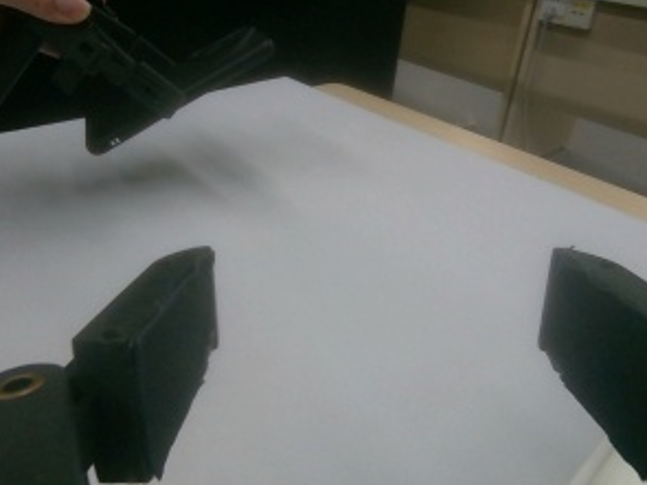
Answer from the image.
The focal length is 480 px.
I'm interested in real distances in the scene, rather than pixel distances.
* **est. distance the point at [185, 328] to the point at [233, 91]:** 584 mm.
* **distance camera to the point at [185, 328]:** 81 mm.
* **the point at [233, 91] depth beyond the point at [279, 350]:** 354 mm.
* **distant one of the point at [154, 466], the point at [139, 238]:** The point at [139, 238].
